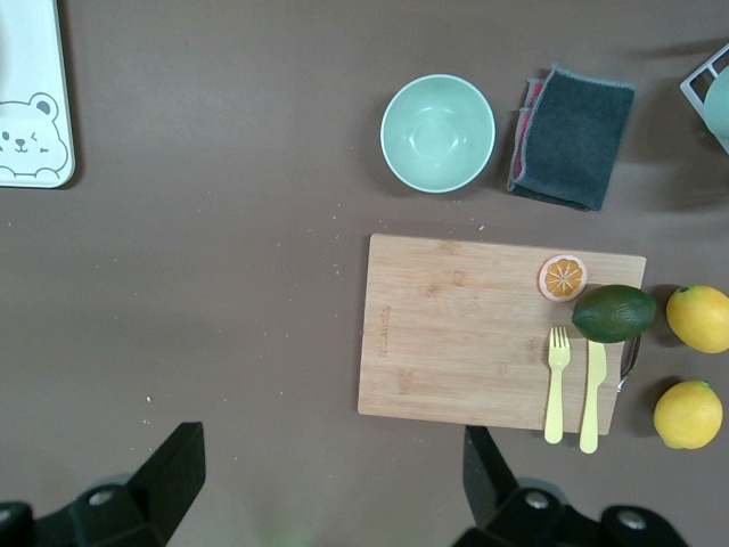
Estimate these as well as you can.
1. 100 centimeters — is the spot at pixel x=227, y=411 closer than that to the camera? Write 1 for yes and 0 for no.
1
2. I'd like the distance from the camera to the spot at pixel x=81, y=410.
Around 61.7 centimeters.
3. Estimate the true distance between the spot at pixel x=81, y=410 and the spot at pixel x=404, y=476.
My estimate is 46.5 centimeters.
